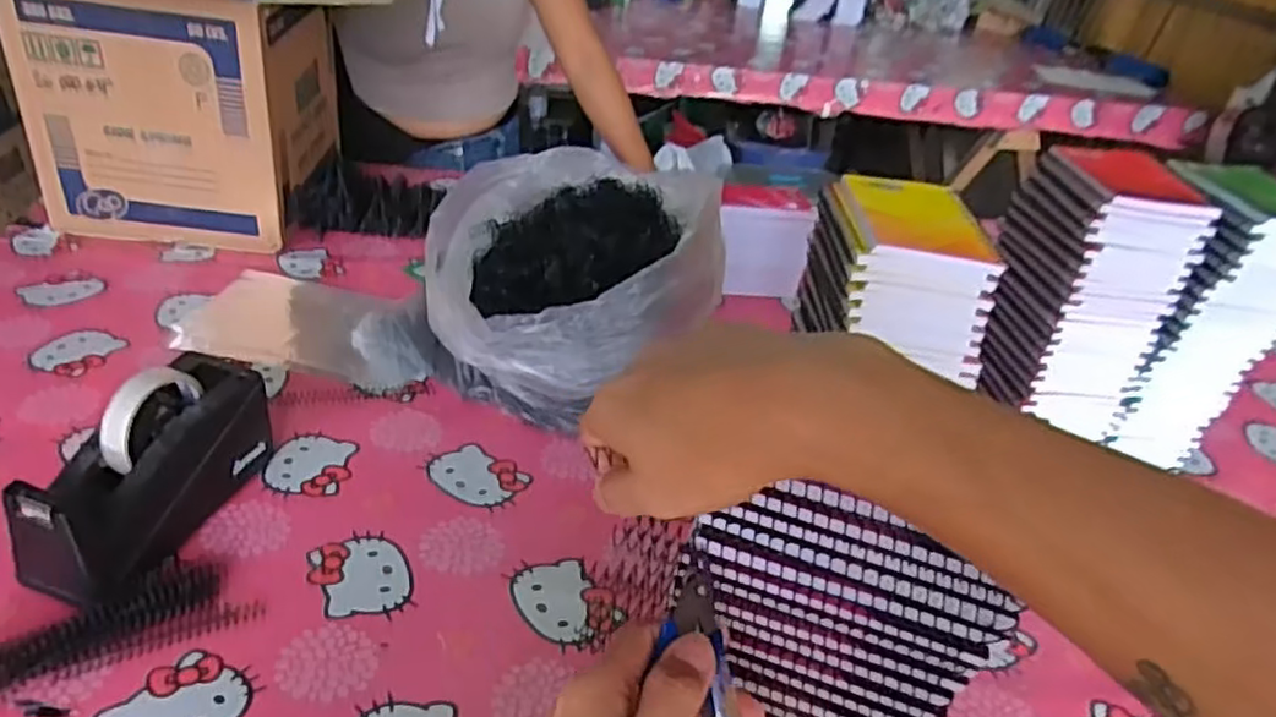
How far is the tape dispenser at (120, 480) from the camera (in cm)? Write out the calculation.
Edge pixels: (18, 582), (256, 370)
Actual span ≈ 23.7 cm
Span in the image = sqrt((256 - 18)^2 + (582 - 370)^2) = 319 px
Focal length ≈ 830 px
Distance from the camera = focal length * actual span / span in the image = 830 * 23.7 / 319 = 61.7 cm
